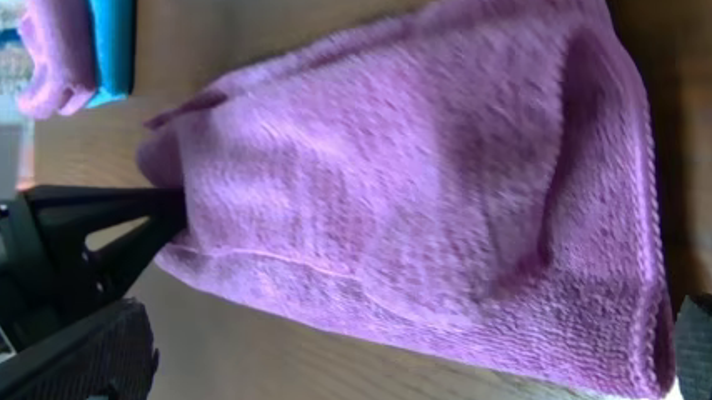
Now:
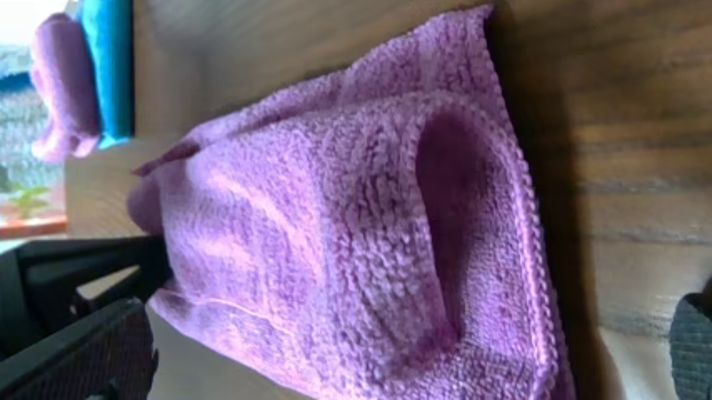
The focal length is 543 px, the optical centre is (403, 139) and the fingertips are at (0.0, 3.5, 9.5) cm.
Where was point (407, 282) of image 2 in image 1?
[526, 196]
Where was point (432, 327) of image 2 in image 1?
[526, 251]
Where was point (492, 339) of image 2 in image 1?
[588, 262]
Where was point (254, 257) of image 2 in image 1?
[297, 201]
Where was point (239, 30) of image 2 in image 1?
out of view
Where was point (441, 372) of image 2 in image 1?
[529, 297]
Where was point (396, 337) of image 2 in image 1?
[501, 255]
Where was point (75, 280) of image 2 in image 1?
[87, 227]
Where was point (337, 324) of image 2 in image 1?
[450, 236]
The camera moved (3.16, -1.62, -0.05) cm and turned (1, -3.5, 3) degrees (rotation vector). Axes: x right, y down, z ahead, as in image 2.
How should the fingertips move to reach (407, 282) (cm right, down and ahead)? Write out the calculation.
Same point in image 1: (526, 196)
Lens distortion: small
Without the rotation = (526, 196) rotated by (-1, 3.5, -3) degrees = (565, 199)
Shift in x = 565 - 407 = 158 px
Pixels from centre = 565 - 403 = 162 px
Depth = (focal length * move right - pixels from centre * move ahead) / shift = (543 * 3.16 - 162 * (-0.05)) / 158 = (1715.88 - (-8.1)) / 158 = 1723.98 / 158 = 10.9 cm
Right of the camera = (x - centre x) * depth / focal length = (407 - 403) * 10.9 / 543 = 0.1 cm
Down from the camera = (y - centre y) * depth / focal length = (282 - 139) * 10.9 / 543 = 2.9 cm
Offset = (right, down, depth) - fingertips = (0.1, 2.9, 10.9) - (0.0, 3.5, 9.5) = (0.1, -0.6, 1.4) cm
Between the fingers? no
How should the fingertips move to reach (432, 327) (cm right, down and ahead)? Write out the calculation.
Same point in image 1: (526, 251)
Lens distortion: small
Without the rotation = (526, 251) rotated by (-1, 3.5, -3) degrees = (568, 255)
Shift in x = 568 - 432 = 136 px
Pixels from centre = 568 - 403 = 165 px
Depth = (focal length * move right - pixels from centre * move ahead) / shift = (543 * 3.16 - 165 * (-0.05)) / 136 = (1715.88 - (-8.25)) / 136 = 1724.13 / 136 = 12.7 cm
Right of the camera = (x - centre x) * depth / focal length = (432 - 403) * 12.7 / 543 = 0.7 cm
Down from the camera = (y - centre y) * depth / focal length = (327 - 139) * 12.7 / 543 = 4.4 cm
Offset = (right, down, depth) - fingertips = (0.7, 4.4, 12.7) - (0.0, 3.5, 9.5) = (0.7, 0.9, 3.2) cm
Between the fingers? no
